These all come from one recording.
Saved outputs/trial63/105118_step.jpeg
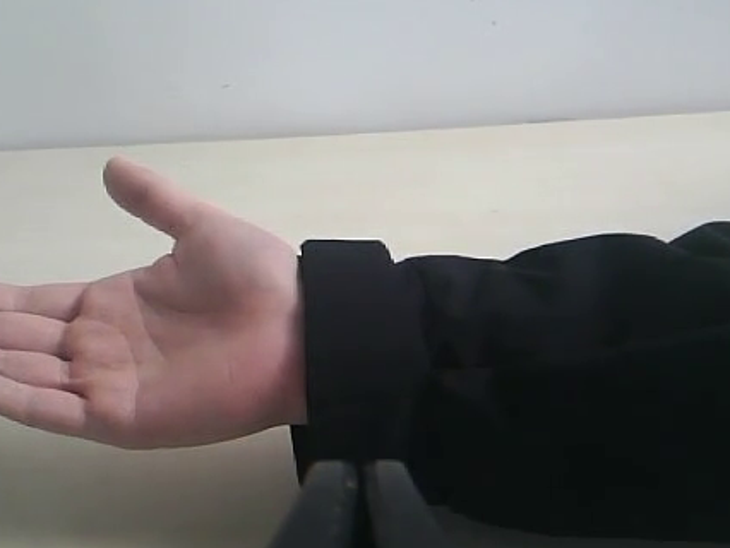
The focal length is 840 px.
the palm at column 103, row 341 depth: 303 millimeters
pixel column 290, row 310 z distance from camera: 288 millimeters
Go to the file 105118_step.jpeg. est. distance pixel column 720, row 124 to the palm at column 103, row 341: 530 millimeters
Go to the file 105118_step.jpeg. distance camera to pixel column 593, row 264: 292 millimeters
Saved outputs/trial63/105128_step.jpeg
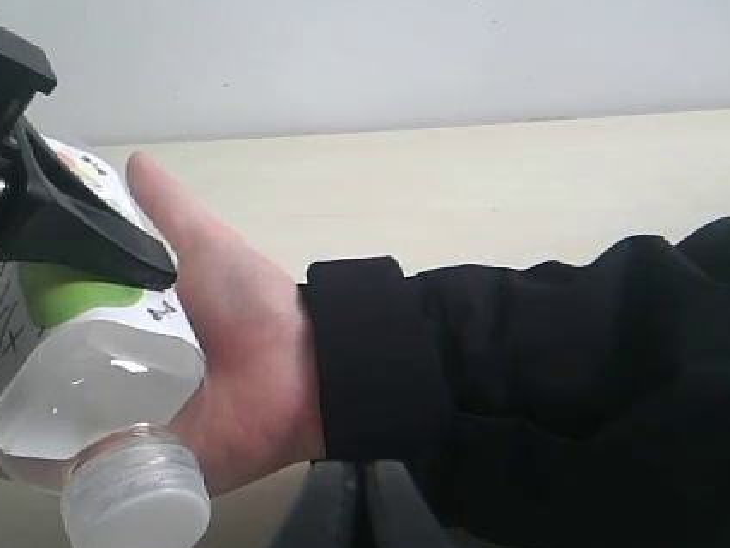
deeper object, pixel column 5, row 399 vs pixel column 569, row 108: Pixel column 569, row 108
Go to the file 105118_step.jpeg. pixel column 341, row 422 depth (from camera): 275 millimeters
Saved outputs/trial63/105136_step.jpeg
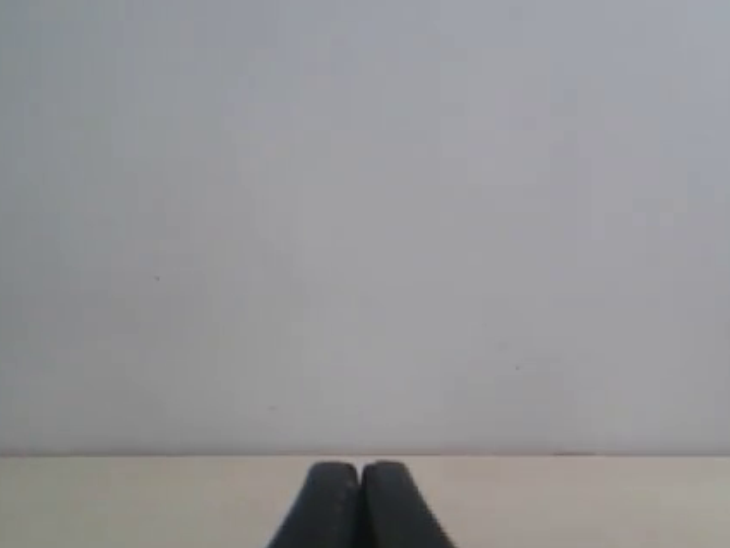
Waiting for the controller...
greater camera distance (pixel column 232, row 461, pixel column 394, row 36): Pixel column 232, row 461
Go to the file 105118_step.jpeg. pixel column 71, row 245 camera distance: 550 millimeters
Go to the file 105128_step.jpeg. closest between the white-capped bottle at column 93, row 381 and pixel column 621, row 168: The white-capped bottle at column 93, row 381
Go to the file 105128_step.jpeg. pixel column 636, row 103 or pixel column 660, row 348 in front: Pixel column 660, row 348
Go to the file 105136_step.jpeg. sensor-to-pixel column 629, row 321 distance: 692 millimeters
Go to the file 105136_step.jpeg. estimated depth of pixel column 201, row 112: 650 millimeters
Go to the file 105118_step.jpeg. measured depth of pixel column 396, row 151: 648 millimeters
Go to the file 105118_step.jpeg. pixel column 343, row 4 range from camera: 633 millimeters
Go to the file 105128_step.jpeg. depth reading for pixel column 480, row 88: 673 millimeters
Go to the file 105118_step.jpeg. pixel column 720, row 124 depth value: 659 millimeters
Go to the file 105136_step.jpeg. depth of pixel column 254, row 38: 630 millimeters
